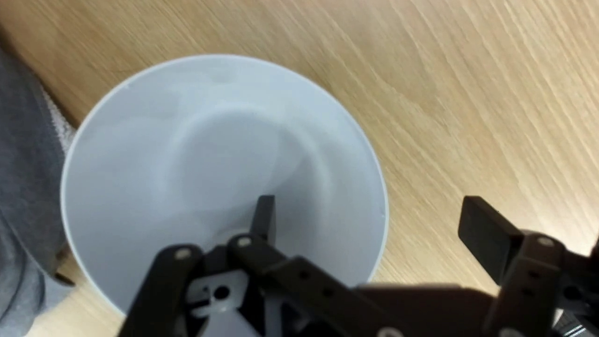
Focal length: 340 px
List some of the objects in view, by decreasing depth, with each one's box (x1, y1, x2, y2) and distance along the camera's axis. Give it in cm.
light gray bowl: [61, 55, 388, 313], 21.2 cm
gray cloth: [0, 50, 72, 337], 19.8 cm

